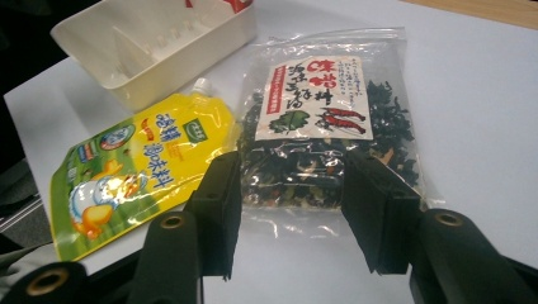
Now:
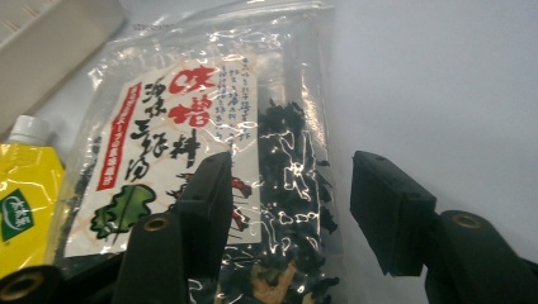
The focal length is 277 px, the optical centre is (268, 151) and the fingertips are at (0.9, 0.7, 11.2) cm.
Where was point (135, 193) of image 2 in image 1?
[296, 114]
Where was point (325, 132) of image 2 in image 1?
[406, 97]
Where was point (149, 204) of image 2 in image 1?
[306, 119]
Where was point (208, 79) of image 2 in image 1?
[331, 66]
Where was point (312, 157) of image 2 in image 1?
[399, 108]
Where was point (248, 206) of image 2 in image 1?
[364, 124]
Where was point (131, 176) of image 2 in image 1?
[291, 107]
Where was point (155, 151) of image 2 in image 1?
[304, 96]
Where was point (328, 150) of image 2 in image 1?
[408, 105]
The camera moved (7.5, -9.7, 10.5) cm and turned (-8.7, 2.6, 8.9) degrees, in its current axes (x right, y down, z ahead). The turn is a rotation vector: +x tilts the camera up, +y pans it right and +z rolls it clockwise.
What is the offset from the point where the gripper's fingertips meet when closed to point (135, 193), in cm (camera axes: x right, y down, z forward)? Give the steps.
In image 1: (296, 114)
Lens distortion: small
Without the rotation = (296, 114) rotated by (8.7, -2.6, -8.9) degrees = (275, 67)
Parallax in x = 275 - 135 = 140 px
Pixels from centre = 275 - 268 = 7 px
Depth = (focal length * move right - pixels from centre * move ahead) / parallax = (277 * 7.5 - 7 * 10.5) / 140 = (2077.5 - 73.5) / 140 = 2004 / 140 = 14.3 cm
Right of the camera = (x - centre x) * depth / focal length = (135 - 268) * 14.3 / 277 = -6.9 cm
Down from the camera = (y - centre y) * depth / focal length = (193 - 151) * 14.3 / 277 = 2.2 cm
From the fingertips = (right, down, depth) - fingertips = (-6.9, 2.2, 14.3) - (0.9, 0.7, 11.2) = (-7.8, 1.5, 3.1) cm
Would closing now pinch that exact spot? no
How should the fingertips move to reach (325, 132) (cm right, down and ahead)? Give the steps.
In image 1: (406, 97)
Lens distortion: small
Without the rotation = (406, 97) rotated by (8.7, -2.6, -8.9) degrees = (383, 33)
Parallax in y = 33 - 132 = -99 px
Pixels from centre = 33 - 151 = -118 px
Depth = (focal length * move down - pixels from centre * move ahead) / parallax = (277 * (-9.7) - (-118) * 10.5) / (-99) = (-2686.9 - (-1239)) / (-99) = -1447.9 / (-99) = 14.6 cm
Right of the camera = (x - centre x) * depth / focal length = (325 - 268) * 14.6 / 277 = 3.0 cm
Down from the camera = (y - centre y) * depth / focal length = (132 - 151) * 14.6 / 277 = -1.0 cm
From the fingertips = (right, down, depth) - fingertips = (3.0, -1.0, 14.6) - (0.9, 0.7, 11.2) = (2.1, -1.7, 3.4) cm
Would closing now pinch that exact spot? no
